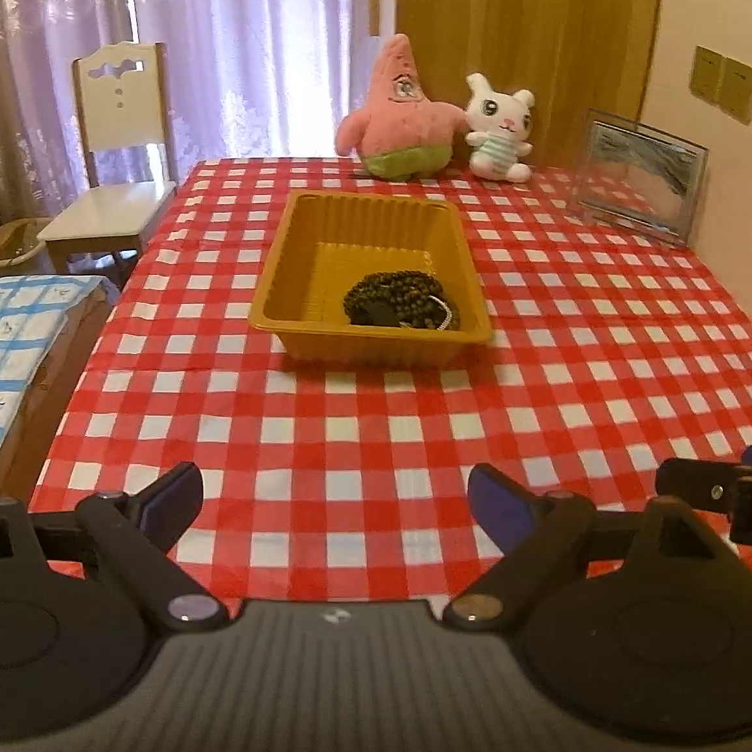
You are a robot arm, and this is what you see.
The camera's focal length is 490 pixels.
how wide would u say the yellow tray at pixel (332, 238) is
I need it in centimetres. 21.6 cm.
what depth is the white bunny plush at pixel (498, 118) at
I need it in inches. 28.0 in.
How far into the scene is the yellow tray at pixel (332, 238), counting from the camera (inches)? 24.6 in.
